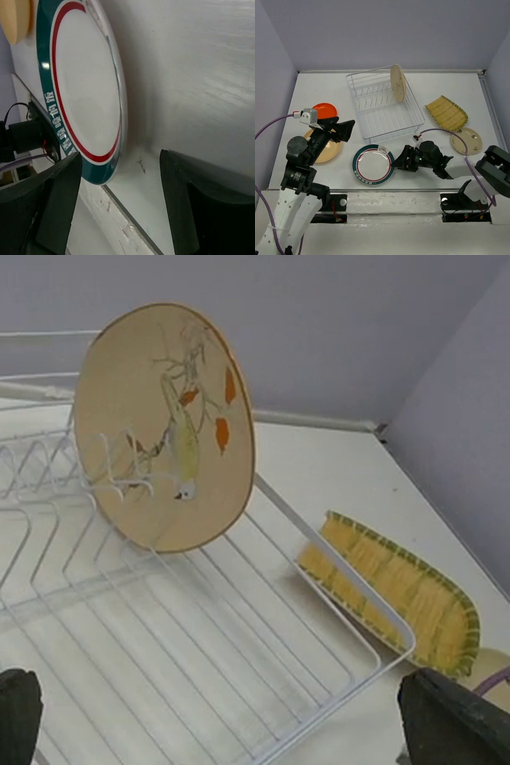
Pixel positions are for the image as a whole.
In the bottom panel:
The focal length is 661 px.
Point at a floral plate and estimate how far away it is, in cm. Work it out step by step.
Location: (165, 427)
Edge pixels: (139, 308), (188, 551)
Apparent size = √((188 - 139)² + (551 - 308)²) = 248 px
True size ≈ 19.2 cm
Distance = focal length · true size / apparent size = 661 · 19.2 / 248 = 51.2 cm
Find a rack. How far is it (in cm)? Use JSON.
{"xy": [157, 680], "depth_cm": 51.6}
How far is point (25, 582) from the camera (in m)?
0.520
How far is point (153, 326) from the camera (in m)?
0.507
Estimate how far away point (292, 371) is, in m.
0.868
